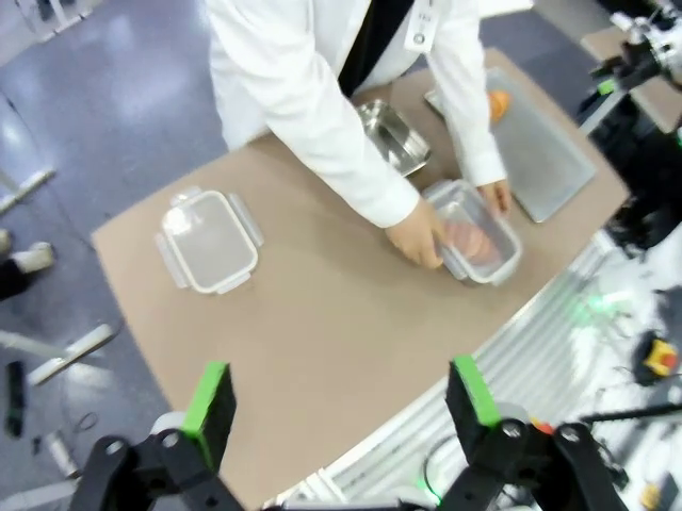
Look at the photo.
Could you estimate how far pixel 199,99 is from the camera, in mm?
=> 1883 mm
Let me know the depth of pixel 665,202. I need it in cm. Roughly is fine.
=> 154 cm
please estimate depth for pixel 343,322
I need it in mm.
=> 659 mm
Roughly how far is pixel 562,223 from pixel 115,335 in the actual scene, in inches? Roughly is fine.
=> 65 in
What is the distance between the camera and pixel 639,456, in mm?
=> 703 mm
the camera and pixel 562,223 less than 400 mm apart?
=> Nope
